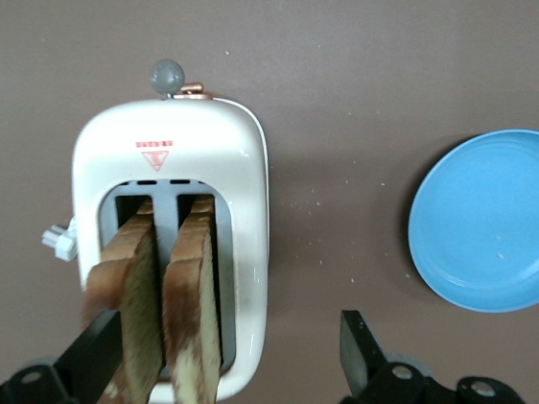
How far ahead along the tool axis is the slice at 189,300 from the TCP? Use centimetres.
2.4 centimetres.
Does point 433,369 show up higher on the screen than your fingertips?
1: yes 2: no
2
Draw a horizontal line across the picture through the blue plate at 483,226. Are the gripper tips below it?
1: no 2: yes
2
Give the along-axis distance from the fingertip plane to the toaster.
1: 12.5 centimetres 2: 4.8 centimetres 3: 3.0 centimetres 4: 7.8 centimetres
4
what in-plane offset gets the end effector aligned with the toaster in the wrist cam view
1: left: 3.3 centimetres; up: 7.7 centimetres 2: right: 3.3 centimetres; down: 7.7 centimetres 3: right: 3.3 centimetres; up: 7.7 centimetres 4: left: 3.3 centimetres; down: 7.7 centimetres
1
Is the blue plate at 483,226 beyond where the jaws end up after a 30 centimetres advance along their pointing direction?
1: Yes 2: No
2
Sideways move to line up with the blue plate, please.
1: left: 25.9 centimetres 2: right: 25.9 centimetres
2
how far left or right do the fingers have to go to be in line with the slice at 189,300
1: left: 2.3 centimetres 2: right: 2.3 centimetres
1
